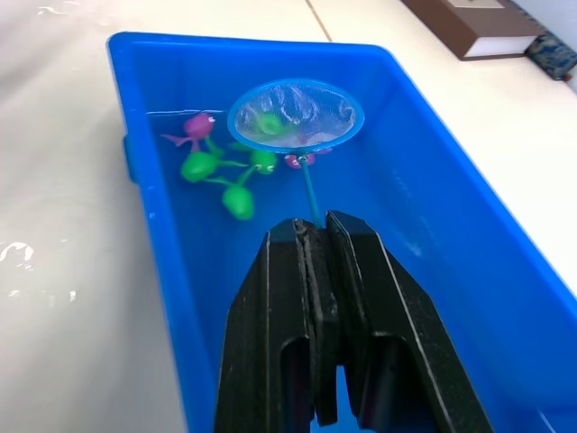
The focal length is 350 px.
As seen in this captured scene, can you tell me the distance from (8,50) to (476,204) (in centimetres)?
34.1

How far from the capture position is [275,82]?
0.713ft

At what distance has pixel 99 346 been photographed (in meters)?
0.17

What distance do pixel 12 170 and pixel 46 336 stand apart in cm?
10.5

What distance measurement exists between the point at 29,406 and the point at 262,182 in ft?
0.53

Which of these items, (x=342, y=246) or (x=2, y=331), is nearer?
(x=342, y=246)

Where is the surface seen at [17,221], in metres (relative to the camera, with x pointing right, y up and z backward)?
(-0.149, -0.004, -0.191)

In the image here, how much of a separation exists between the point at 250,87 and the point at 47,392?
0.649 ft

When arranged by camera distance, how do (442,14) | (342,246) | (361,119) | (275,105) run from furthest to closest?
(442,14) → (275,105) → (361,119) → (342,246)

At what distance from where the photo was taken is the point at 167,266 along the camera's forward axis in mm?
129

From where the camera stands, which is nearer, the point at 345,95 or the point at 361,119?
the point at 361,119

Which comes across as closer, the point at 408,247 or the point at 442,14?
the point at 408,247

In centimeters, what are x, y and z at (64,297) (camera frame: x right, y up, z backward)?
(-11.4, -4.2, -17.7)

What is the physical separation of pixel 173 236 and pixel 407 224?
172mm

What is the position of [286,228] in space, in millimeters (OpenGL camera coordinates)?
(-1, -3, -81)

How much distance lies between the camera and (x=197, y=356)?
114mm

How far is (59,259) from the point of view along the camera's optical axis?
187 millimetres

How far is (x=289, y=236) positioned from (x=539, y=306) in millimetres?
180

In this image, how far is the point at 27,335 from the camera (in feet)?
0.54

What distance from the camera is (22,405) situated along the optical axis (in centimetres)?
14.8

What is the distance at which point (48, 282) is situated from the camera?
0.18 m

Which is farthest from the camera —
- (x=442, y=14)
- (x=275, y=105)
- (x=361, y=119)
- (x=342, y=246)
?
(x=442, y=14)

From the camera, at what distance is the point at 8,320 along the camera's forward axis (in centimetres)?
16.4
